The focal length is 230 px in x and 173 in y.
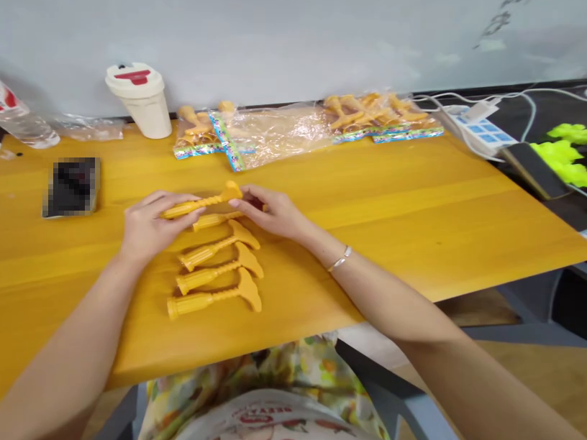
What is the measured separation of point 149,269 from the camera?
0.303 meters

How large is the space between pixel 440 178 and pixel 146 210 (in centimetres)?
53.3

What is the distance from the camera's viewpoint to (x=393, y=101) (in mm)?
567

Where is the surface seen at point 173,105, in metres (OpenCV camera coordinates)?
(-0.257, -0.329, 0.424)

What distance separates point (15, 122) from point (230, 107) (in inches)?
15.20

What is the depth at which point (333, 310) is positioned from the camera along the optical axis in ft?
1.129

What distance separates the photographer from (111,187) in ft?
1.142

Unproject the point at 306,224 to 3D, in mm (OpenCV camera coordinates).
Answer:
(15, 7, 312)

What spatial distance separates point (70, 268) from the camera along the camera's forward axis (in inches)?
10.49

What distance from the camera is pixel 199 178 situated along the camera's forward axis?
0.402 meters

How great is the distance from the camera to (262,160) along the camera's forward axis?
17.03 inches

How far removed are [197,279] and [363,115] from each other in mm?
538

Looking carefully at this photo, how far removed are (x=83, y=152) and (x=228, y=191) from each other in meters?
0.376

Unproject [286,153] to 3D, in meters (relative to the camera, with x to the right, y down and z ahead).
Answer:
(-0.016, -0.177, 0.451)

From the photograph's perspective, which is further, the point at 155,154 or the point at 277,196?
the point at 155,154

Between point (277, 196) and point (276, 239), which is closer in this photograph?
point (277, 196)

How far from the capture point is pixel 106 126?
39.1 cm

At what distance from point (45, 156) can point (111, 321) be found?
0.430m

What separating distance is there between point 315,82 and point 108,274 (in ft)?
4.043

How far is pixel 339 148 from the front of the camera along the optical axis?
1.660 feet
